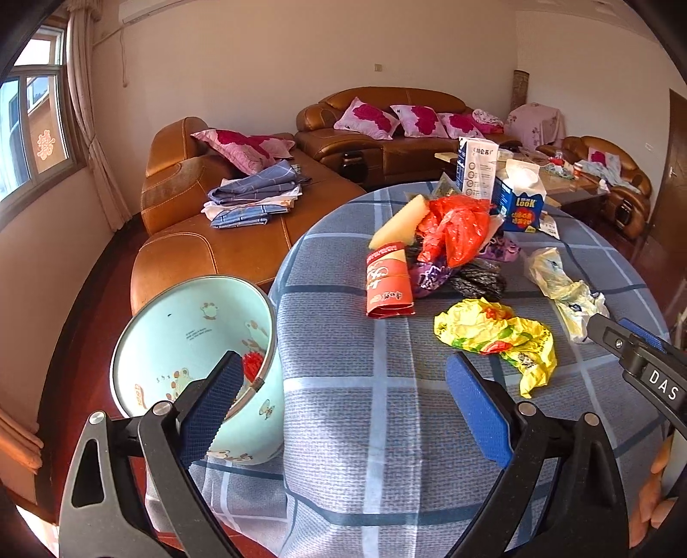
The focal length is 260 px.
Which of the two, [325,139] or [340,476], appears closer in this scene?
[340,476]

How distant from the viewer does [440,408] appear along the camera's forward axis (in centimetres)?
16.5

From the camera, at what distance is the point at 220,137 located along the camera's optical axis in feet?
3.830

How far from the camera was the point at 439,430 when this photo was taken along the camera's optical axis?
150 millimetres

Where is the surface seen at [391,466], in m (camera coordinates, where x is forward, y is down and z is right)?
(0.135, 0.116, 0.030)

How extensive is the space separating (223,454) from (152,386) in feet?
0.457

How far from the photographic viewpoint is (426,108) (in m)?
2.086

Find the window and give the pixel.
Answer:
(30,129)

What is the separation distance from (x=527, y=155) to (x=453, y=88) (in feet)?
5.800

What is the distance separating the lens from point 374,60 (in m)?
2.037

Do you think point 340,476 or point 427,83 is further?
point 427,83

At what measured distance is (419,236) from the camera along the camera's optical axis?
293 millimetres

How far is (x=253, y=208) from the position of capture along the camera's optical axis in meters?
0.860

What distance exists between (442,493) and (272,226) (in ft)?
2.844

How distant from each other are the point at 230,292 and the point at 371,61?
9.559 feet

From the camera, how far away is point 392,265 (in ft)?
0.868

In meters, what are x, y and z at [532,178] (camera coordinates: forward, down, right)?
(0.299, -0.154, 0.280)

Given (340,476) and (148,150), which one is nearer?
(340,476)
